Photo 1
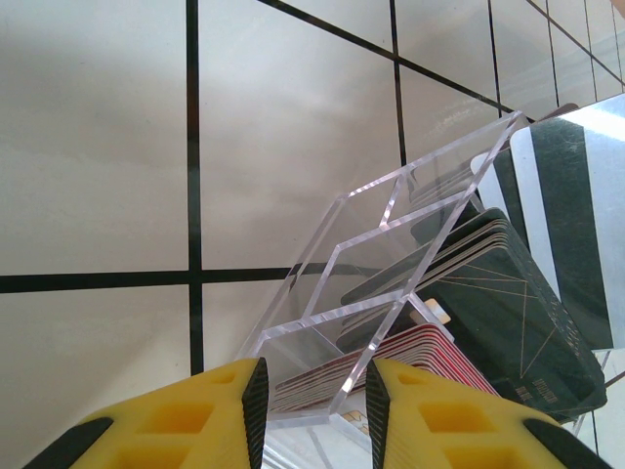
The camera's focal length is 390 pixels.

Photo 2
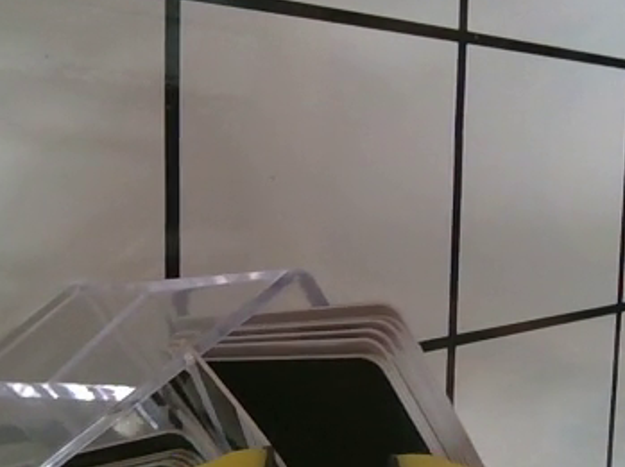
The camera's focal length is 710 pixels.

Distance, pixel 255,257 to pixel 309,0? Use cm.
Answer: 7.1 cm
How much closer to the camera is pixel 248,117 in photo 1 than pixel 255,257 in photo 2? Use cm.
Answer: 5.9 cm
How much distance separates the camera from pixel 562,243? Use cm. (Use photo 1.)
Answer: 11.6 cm
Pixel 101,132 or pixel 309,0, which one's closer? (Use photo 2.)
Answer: pixel 101,132
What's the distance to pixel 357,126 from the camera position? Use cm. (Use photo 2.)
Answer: 20.5 cm
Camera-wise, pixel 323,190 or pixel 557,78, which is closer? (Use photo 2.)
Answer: pixel 323,190
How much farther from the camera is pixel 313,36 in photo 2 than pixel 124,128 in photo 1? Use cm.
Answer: 8.8 cm
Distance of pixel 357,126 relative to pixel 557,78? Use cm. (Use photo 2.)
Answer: 9.5 cm
